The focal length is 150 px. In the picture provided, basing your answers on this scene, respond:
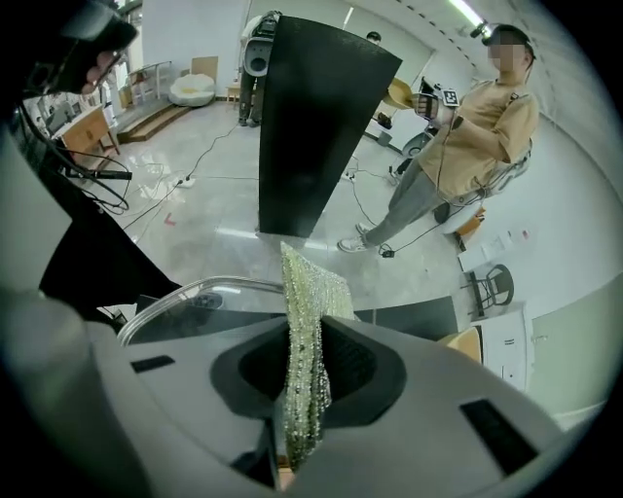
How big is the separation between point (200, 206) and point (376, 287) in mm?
1529

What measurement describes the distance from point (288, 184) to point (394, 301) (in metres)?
1.175

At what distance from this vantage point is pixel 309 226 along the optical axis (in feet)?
3.114

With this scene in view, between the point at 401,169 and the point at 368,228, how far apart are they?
1.708 m

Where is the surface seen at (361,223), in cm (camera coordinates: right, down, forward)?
(48.9, -21.6, 136.8)

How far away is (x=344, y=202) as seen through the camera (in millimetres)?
1427

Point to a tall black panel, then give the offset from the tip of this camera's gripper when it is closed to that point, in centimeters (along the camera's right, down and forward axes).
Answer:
[311,127], offset (0.9, -45.5, 31.3)

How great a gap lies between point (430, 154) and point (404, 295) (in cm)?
110.4

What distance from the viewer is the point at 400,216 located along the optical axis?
75.2cm

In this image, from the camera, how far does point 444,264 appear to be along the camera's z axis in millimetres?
1536

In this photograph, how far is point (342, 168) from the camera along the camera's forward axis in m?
0.570

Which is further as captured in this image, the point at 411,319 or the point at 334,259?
the point at 334,259

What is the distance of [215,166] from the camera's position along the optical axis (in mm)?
1181

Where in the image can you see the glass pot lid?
(196, 305)

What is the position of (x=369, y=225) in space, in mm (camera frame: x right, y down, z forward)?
(578, -202, 1389)

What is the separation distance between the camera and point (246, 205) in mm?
1079

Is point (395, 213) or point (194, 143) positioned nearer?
point (395, 213)

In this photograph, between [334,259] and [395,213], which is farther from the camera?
[334,259]

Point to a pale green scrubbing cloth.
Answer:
[303,281]

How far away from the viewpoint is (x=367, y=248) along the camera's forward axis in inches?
45.81
